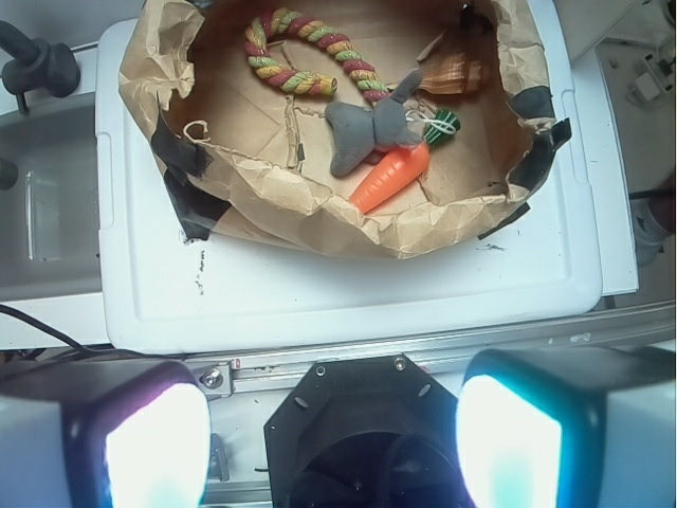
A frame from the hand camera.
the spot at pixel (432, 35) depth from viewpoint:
281 millimeters
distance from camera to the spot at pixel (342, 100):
288 millimeters
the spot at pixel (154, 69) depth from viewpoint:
192 millimeters
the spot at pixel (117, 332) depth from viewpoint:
283 millimeters
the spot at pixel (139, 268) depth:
285 millimeters
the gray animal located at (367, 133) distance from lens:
257 millimeters
